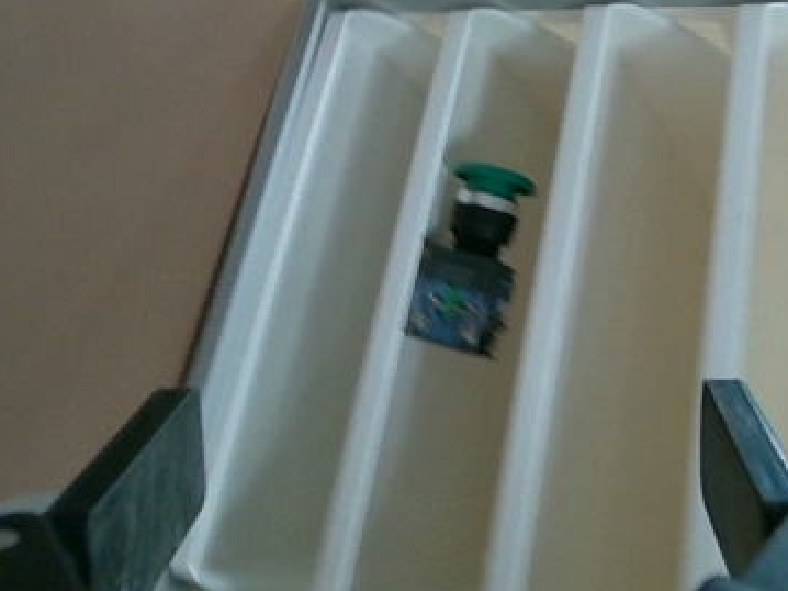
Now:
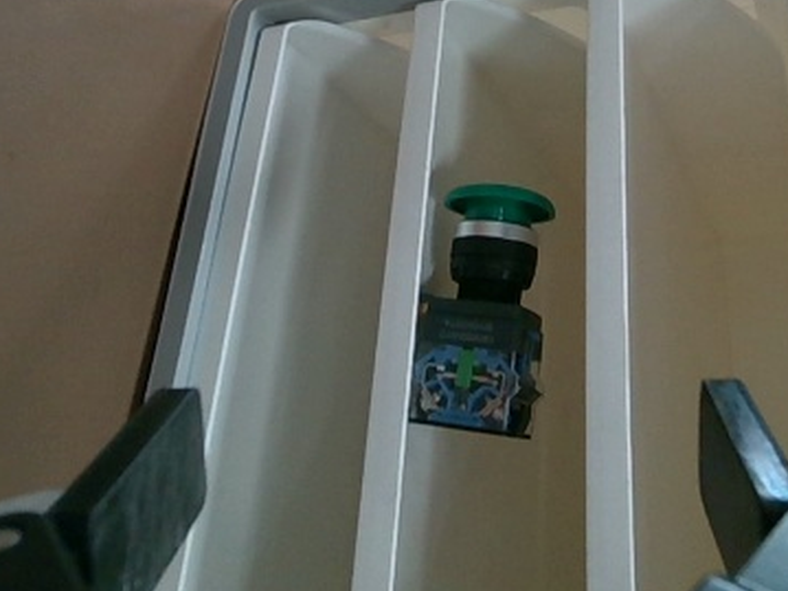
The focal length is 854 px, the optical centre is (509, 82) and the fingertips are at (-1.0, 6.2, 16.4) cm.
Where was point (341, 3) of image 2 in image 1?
out of view
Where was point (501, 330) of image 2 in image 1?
[477, 276]
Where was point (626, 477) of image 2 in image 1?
[545, 398]
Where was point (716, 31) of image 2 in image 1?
[690, 59]
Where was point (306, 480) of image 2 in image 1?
[328, 366]
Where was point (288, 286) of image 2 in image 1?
[330, 218]
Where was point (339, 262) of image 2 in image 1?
[373, 201]
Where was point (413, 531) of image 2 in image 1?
[399, 414]
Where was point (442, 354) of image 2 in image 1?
[434, 288]
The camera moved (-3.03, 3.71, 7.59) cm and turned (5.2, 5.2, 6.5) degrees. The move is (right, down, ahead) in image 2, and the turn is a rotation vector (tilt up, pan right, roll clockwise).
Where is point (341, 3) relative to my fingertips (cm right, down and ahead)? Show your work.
In image 1: out of view, so can't triangulate
Depth ≈ 32.7 cm
Right of the camera = (x - centre x) · depth / focal length = (341 - 509) · 32.7 / 854 = -6.4 cm
Down from the camera = (y - centre y) · depth / focal length = (3 - 82) · 32.7 / 854 = -3.0 cm
From the fingertips = (right, down, depth) - fingertips = (-6.4, -3.0, 32.7) - (-1.0, 6.2, 16.4) = (-5.4, -9.2, 16.3) cm
Between the fingers? no
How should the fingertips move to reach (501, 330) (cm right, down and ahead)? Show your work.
In image 1: (477, 276)
Lens distortion: small
Corrected for the turn = (477, 276) rotated by (-5.2, -5.2, -6.5) degrees = (425, 368)
Parallax in x = 425 - 501 = -76 px
Pixels from centre = 425 - 509 = -84 px
Depth = (focal length · move right - pixels from centre · move ahead) / parallax = (854 · (-3.03) - (-84) · 7.59) / (-76) = (-2587.62 - (-637.56)) / (-76) = -1950.06 / (-76) = 25.7 cm
Right of the camera = (x - centre x) · depth / focal length = (501 - 509) · 25.7 / 854 = -0.2 cm
Down from the camera = (y - centre y) · depth / focal length = (330 - 82) · 25.7 / 854 = 7.5 cm
From the fingertips = (right, down, depth) - fingertips = (-0.2, 7.5, 25.7) - (-1.0, 6.2, 16.4) = (0.8, 1.3, 9.3) cm
Between the fingers? no
